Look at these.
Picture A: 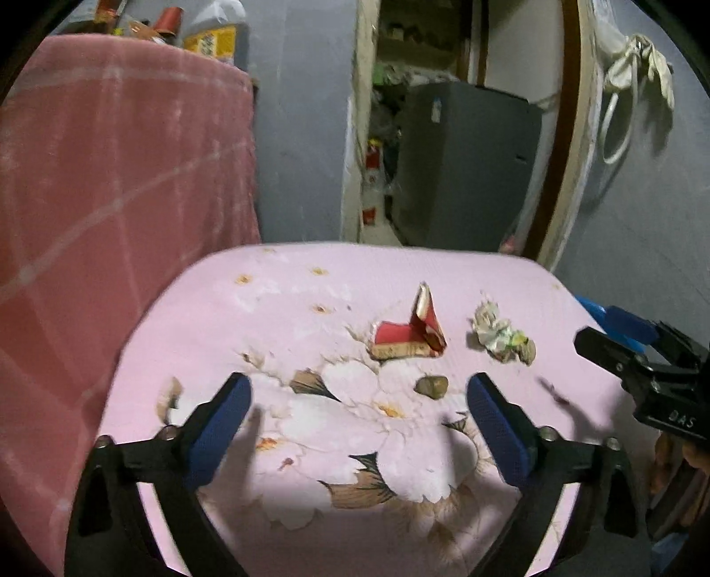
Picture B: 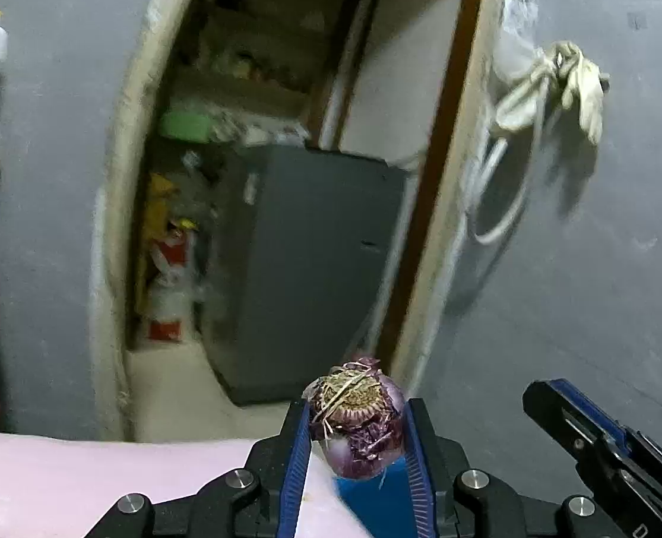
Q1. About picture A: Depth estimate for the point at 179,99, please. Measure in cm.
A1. 17.6

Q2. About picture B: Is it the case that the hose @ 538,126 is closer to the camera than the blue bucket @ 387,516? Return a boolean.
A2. false

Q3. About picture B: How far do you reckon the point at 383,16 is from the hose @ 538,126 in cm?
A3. 135.3

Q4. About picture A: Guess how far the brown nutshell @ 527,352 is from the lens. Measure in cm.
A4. 17.7

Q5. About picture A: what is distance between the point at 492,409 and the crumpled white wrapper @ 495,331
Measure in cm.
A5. 11.6

